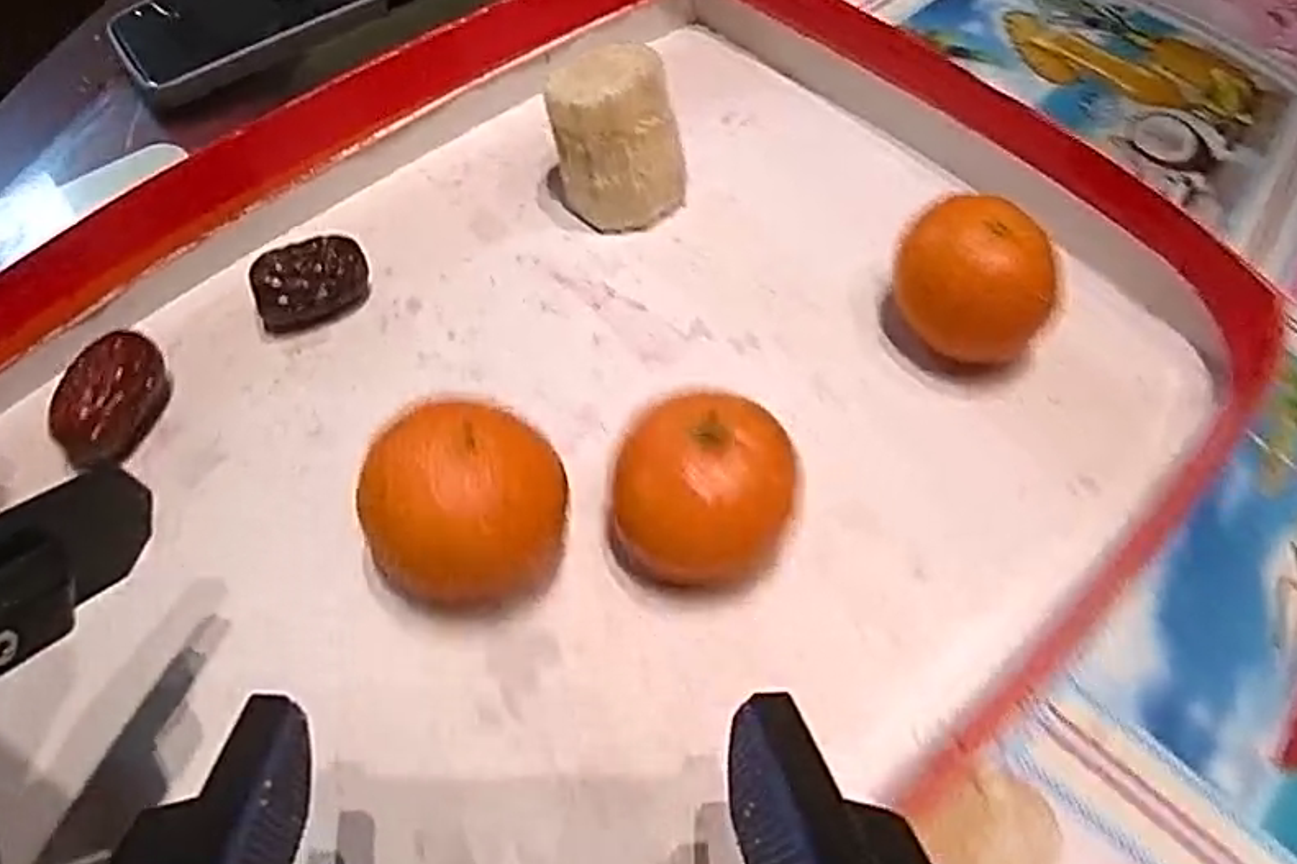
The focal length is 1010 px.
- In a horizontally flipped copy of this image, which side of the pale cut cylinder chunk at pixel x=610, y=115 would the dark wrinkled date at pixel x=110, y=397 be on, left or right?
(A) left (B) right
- B
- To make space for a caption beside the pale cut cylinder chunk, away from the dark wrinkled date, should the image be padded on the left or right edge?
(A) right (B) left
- A
